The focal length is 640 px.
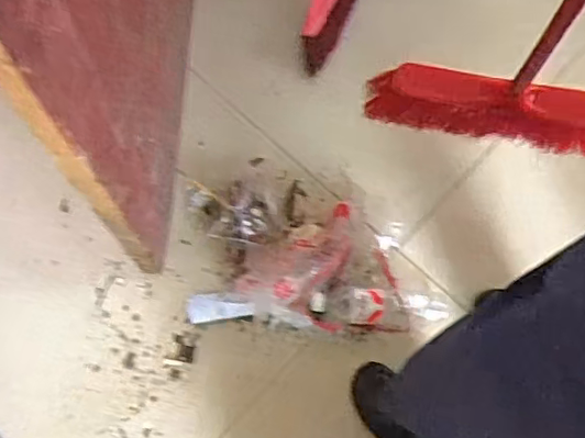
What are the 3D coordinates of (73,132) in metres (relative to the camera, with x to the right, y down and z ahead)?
(-0.214, -0.085, 0.624)

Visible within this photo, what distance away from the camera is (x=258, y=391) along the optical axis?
1088 millimetres

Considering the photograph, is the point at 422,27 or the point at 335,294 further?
the point at 422,27

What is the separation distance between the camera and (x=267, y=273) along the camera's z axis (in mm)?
1048

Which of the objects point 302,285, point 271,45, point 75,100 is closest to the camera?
point 75,100

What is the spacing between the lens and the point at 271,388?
1090 mm

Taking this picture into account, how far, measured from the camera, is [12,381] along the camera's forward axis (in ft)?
3.53

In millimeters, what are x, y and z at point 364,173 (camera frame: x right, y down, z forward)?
(136, -86, 1228)

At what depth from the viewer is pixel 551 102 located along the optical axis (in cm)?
88.0

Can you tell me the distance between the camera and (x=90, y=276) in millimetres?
1169

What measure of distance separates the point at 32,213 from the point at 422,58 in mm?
902

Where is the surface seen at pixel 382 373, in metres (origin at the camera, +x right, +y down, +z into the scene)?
(0.149, 0.258, 1.081)

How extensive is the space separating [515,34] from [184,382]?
1044mm

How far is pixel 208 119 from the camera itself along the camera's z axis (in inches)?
47.90

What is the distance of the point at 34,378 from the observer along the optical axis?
1076 mm

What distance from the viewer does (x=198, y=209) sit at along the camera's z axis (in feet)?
3.90

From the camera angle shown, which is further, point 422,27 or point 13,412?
point 422,27

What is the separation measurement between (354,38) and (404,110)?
0.46 metres

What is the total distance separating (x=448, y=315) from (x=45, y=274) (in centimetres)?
71.3

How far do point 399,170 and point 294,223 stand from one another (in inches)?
9.50

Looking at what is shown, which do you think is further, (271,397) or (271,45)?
(271,45)

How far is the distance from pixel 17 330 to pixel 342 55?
827mm

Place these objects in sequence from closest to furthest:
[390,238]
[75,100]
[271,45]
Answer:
[75,100] → [390,238] → [271,45]
